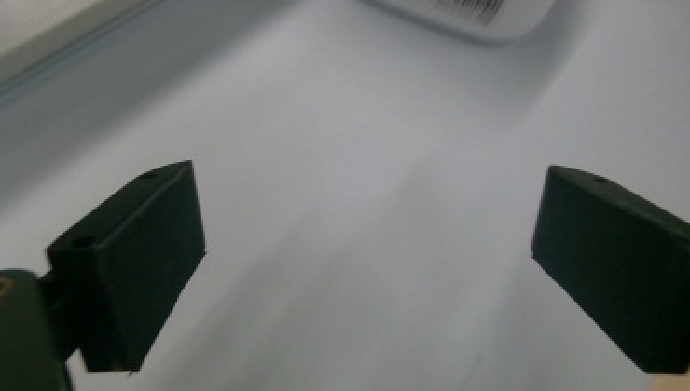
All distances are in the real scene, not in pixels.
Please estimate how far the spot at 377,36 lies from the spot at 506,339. Best guess: 13.6 cm.
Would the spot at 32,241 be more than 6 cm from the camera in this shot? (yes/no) yes
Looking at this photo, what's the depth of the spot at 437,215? Approximately 14.7 cm.
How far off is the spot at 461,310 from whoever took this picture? 13.2 cm or so.
